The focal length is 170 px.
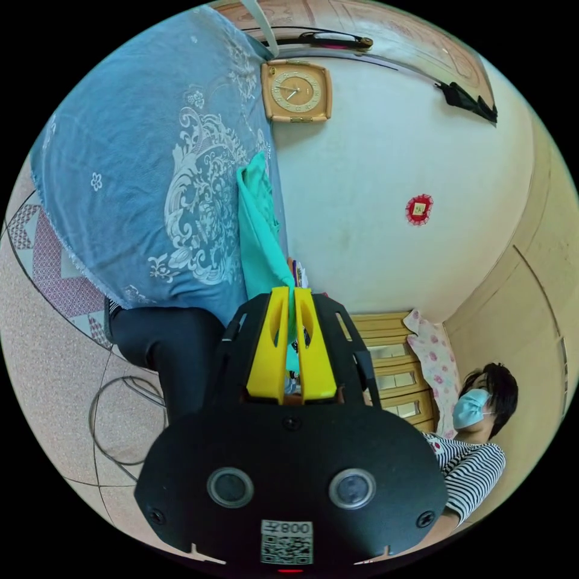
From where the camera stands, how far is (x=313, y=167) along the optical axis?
36.17 inches

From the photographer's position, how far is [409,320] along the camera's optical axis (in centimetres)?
197.3

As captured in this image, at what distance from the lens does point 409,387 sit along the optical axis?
153.4cm

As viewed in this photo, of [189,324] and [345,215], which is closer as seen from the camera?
[189,324]

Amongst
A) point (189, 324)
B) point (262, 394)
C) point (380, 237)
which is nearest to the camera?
point (262, 394)

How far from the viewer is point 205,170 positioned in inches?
9.34

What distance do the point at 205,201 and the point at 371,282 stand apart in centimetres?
182.9

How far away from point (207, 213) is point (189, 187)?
66mm

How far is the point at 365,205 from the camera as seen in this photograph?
3.597 ft

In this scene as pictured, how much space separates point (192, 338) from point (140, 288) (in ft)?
0.455

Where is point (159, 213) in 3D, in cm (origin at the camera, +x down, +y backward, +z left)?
(-10.1, -16.0, 16.6)

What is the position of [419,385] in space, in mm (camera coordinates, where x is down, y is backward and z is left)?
(1115, -1515, -1558)

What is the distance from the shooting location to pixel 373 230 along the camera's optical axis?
4.121 ft

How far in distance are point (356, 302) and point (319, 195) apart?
1418 mm

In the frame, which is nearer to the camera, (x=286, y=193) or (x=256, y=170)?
(x=256, y=170)

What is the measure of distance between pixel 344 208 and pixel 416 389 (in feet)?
6.996

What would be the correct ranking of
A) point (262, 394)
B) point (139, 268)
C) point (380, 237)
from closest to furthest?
point (262, 394) < point (139, 268) < point (380, 237)

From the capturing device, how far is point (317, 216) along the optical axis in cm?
120.1

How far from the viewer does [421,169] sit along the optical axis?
2.587ft

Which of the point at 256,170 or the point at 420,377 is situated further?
the point at 420,377

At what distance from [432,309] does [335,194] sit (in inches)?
95.48

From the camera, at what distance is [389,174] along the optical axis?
0.882 m

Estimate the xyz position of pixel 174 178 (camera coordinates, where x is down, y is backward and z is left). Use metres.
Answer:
(-0.154, -0.162, 0.158)
